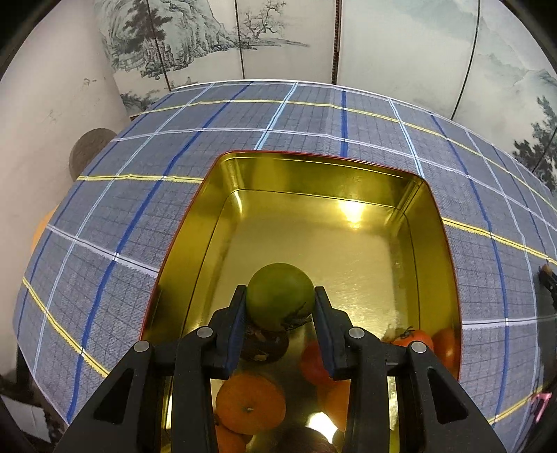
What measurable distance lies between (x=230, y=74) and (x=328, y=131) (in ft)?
3.07

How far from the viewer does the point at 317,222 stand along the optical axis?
0.18m

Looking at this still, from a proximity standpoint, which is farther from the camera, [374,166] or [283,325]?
[374,166]

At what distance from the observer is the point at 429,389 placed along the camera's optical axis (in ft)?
0.14

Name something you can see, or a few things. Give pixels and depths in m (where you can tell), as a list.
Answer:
- white wall (52, 105)
- dark fruit (264, 343): 0.110 m
- green tomato-like fruit (278, 292): 0.097 m
- gold tin (313, 174): 0.171 m

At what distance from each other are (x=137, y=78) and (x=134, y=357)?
156.0 cm

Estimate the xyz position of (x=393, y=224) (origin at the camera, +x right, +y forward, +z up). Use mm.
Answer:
(106, 178, 10)

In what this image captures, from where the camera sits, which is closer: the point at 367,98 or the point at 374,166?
the point at 374,166

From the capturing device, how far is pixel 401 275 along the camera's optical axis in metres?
0.15

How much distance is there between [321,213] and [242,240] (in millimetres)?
72

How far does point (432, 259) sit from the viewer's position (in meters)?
0.13

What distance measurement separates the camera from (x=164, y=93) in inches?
37.88

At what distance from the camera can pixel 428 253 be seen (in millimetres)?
133

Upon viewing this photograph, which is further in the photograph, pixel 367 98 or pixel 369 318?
pixel 367 98

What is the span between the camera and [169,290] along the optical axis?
116 millimetres

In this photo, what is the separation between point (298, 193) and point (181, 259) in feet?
0.38

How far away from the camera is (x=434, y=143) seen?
261 millimetres

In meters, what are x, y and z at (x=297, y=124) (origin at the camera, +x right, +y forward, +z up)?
(0.026, 0.272, 0.156)
